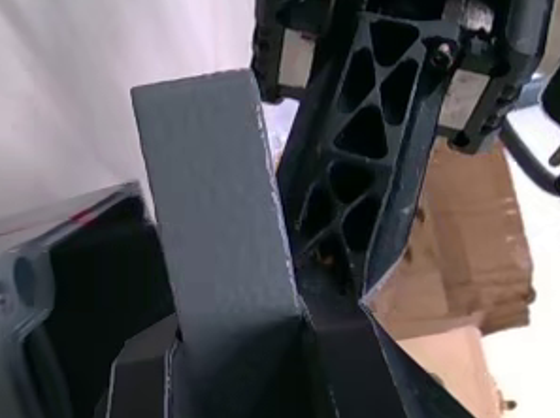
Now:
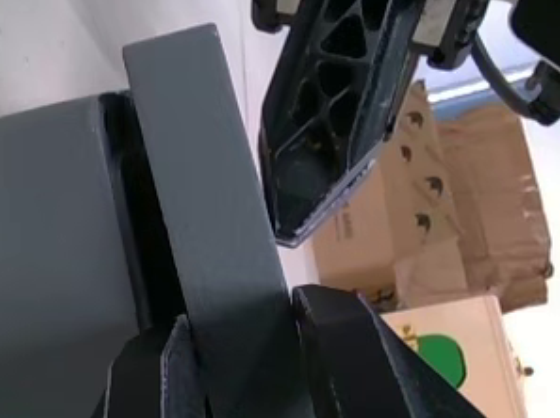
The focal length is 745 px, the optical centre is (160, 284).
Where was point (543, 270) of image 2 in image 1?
[526, 295]
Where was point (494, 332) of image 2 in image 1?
[476, 364]
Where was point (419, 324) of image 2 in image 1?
hidden
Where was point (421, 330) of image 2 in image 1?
hidden
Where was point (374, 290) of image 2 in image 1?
hidden
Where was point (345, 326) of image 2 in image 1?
on the gripper
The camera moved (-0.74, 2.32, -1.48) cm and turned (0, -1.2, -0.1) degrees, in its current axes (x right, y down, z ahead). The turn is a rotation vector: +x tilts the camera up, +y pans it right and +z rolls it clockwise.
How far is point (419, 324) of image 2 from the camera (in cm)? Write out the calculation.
In image 1: hidden, so can't triangulate
Depth by eye ~ 55.1 cm
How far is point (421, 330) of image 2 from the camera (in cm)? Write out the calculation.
In image 1: hidden, so can't triangulate
Depth by eye ~ 54.7 cm
